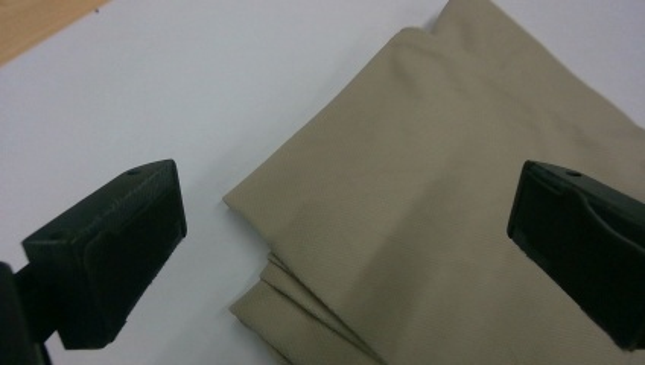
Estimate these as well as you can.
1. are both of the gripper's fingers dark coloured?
yes, both fingers look black.
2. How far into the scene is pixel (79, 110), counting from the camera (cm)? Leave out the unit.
17.1
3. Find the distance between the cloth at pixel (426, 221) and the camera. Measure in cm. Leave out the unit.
12.9
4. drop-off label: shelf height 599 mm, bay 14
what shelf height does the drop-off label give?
599 mm
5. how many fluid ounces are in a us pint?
there are 16 us fluid ounces in a us pint.
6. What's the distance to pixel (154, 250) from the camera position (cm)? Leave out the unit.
7.6
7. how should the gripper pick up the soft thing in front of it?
pinch a folded edge gently
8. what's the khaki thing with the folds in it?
a folded piece of cloth
